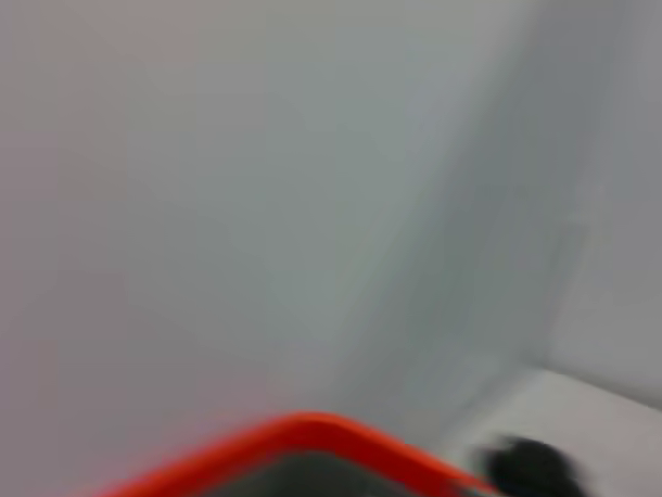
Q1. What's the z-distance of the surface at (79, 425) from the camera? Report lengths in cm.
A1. 33.2 centimetres

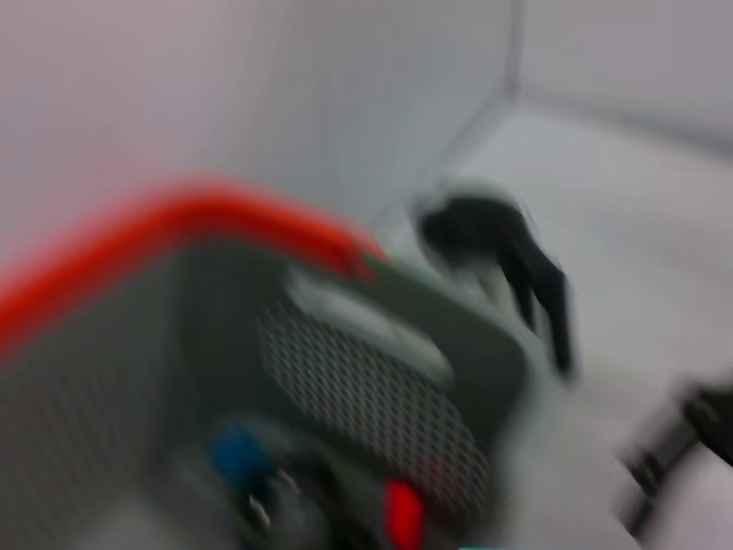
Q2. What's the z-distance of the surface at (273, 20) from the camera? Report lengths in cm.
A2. 48.7 centimetres

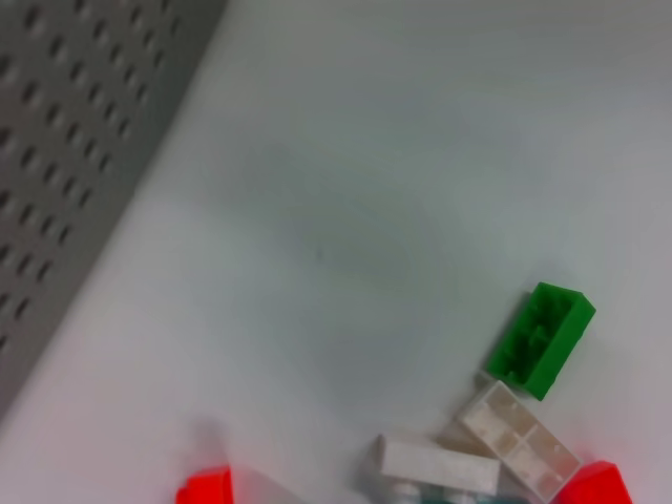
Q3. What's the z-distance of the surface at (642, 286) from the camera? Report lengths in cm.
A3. 19.4 centimetres

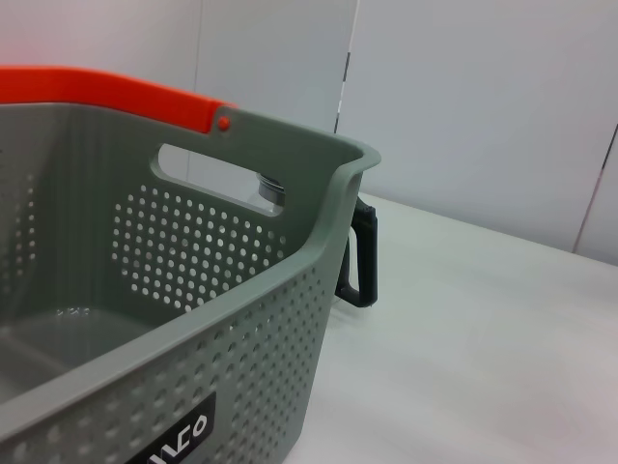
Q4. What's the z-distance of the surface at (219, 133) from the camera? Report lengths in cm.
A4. 39.1 centimetres

